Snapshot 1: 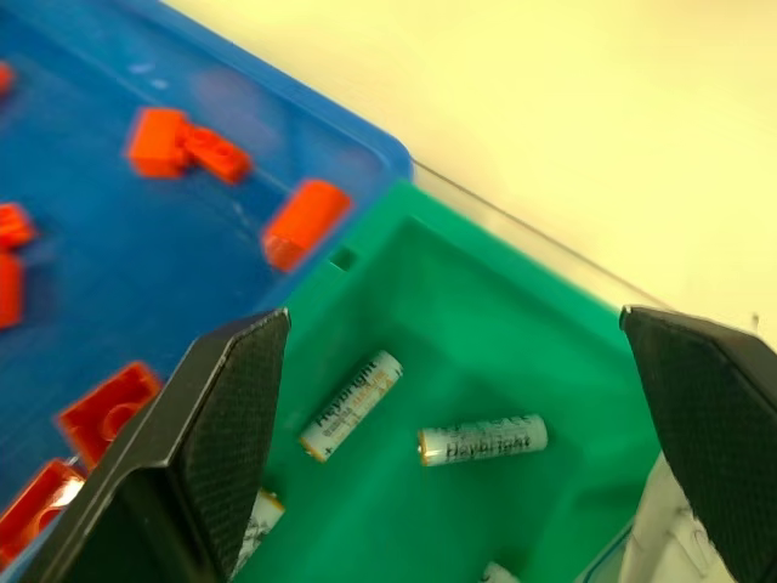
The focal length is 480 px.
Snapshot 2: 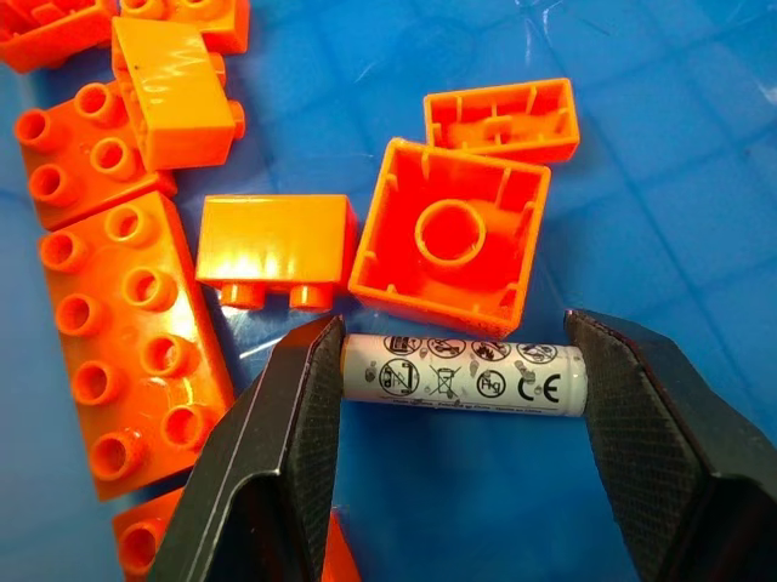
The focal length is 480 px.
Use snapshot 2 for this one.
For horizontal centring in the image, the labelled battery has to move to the left.
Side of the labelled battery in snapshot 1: left.
